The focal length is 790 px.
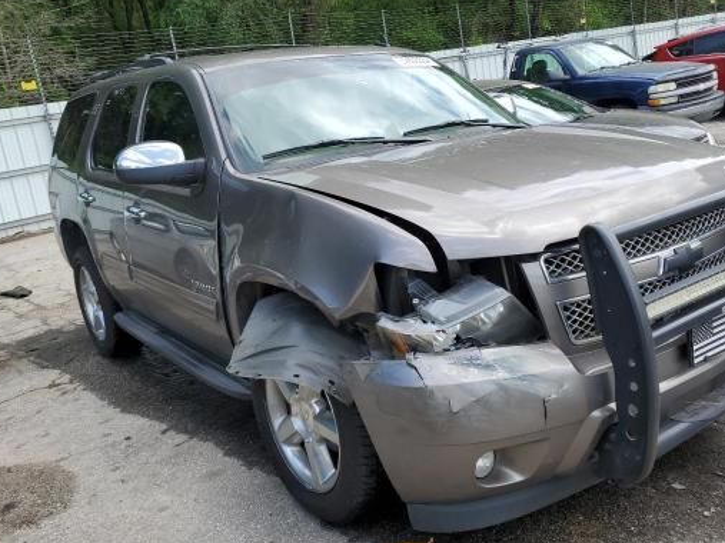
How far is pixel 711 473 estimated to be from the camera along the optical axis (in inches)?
123

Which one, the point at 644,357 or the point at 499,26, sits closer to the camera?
the point at 644,357

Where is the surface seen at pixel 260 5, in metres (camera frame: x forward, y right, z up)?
(22.24, -2.88, 7.56)

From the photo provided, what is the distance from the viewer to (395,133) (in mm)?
3720

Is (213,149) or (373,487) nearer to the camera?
(373,487)

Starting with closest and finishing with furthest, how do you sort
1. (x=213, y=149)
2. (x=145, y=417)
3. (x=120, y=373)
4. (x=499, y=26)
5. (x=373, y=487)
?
(x=373, y=487)
(x=213, y=149)
(x=145, y=417)
(x=120, y=373)
(x=499, y=26)

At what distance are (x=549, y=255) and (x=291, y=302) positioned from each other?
1.05m

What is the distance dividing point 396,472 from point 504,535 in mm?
592

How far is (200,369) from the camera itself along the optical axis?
3905mm

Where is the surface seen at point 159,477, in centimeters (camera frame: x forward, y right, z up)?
(379, -97, -99)

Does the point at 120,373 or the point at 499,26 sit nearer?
the point at 120,373

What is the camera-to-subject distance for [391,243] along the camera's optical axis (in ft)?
8.29

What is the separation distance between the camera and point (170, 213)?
383cm

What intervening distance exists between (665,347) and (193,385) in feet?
10.6

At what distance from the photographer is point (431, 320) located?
2.45 meters

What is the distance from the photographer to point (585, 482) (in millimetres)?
2625

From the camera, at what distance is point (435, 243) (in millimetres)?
2521

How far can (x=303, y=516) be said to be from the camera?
324 centimetres

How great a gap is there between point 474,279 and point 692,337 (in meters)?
0.80

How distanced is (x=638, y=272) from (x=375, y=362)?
905mm

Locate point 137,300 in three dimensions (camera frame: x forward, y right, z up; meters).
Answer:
(4.71, -1.34, -0.17)

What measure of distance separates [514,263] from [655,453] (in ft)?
2.39

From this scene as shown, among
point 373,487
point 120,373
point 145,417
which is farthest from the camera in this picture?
point 120,373
